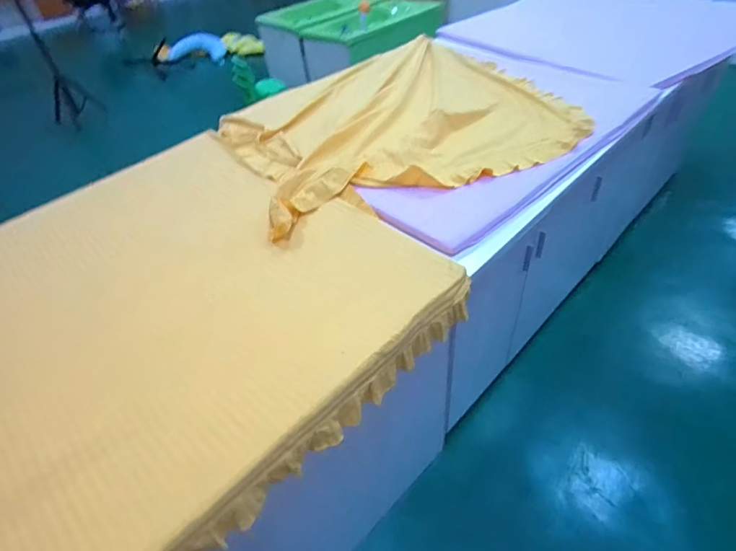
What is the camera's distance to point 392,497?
1.518 metres

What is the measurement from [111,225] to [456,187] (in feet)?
3.296

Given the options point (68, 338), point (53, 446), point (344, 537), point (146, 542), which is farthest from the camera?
point (344, 537)

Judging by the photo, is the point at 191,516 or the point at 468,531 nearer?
the point at 191,516

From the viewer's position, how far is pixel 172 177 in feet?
4.686

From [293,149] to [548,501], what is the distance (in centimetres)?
151.7

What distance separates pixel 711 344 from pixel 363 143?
1.753 m

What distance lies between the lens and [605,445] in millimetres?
1669

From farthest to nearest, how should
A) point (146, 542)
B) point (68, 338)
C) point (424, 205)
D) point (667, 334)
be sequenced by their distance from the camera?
point (667, 334), point (424, 205), point (68, 338), point (146, 542)

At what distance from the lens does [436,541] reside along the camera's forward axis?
4.965 feet

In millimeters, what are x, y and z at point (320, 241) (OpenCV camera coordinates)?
(-129, -92, 1175)

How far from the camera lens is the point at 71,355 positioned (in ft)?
3.194

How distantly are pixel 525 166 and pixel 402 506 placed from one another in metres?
1.210

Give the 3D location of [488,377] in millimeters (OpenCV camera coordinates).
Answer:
(499, 421, 1809)

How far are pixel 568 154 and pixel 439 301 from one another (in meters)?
0.681

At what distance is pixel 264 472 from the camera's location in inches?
30.15

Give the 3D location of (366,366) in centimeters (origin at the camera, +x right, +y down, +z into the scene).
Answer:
(-0.4, 18.1, 87.6)

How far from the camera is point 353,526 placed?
1464mm

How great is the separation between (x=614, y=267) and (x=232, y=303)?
6.499 feet

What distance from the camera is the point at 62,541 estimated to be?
68.8 centimetres

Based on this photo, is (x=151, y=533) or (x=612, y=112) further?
(x=612, y=112)

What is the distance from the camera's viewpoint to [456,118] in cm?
150.2

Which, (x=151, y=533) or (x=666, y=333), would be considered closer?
(x=151, y=533)
